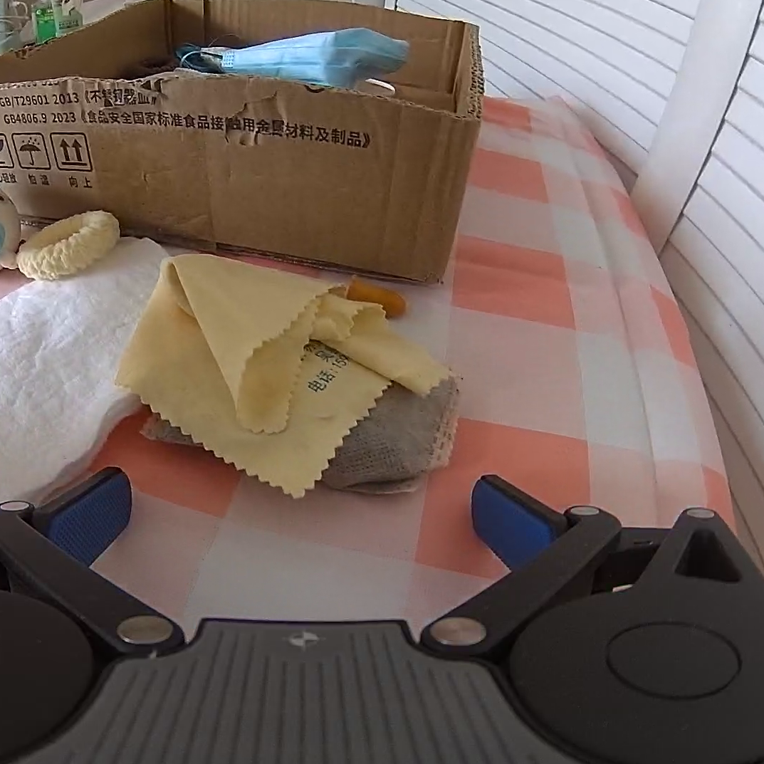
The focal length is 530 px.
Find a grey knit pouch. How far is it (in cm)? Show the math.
Pixel: (392, 435)
Opposite edges: (369, 412), (435, 469)
Size in pixels = √((435 - 369)² + (469 - 412)²) = 87 px
Real size ≈ 2.6 cm
Distance from the camera = focal length × real size / size in pixels = 530 × 2.6 / 87 = 15.8 cm
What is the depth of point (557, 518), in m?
0.098
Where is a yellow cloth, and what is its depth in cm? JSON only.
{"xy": [249, 356], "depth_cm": 15.6}
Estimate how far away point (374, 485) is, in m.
0.150
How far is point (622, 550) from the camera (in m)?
0.081
